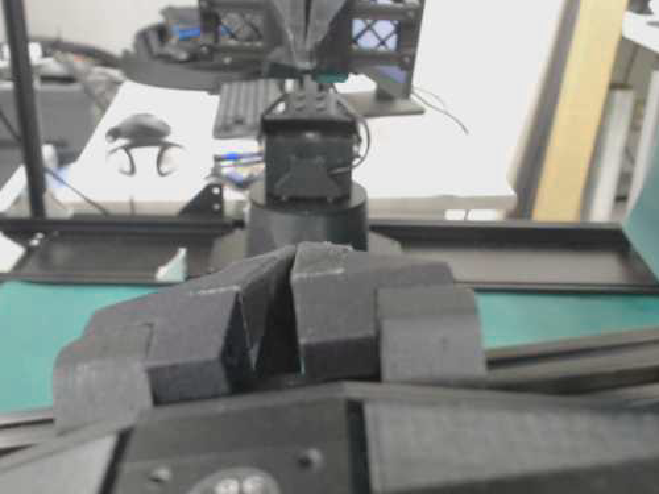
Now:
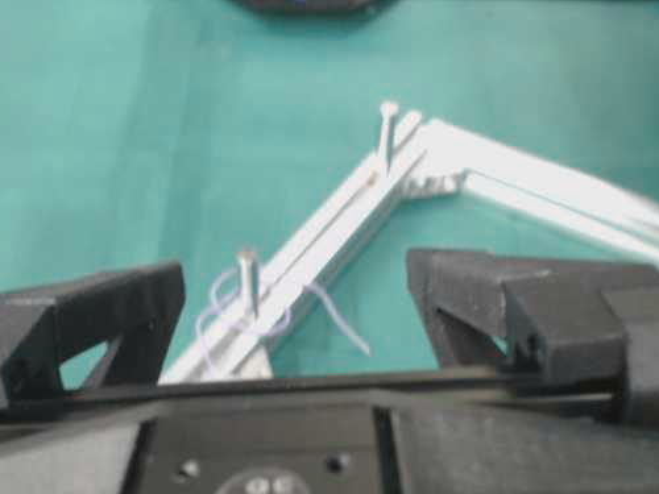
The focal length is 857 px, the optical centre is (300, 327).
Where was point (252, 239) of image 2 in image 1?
out of view
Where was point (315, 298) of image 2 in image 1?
out of view
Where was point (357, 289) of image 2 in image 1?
out of view
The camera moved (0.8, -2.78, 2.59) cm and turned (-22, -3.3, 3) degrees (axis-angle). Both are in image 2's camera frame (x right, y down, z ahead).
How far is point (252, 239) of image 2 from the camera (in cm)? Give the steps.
Same point in image 1: out of view, so can't triangulate
Depth ≈ 51.3 cm
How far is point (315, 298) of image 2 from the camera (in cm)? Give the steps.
Same point in image 1: out of view, so can't triangulate
Depth ≈ 48.3 cm
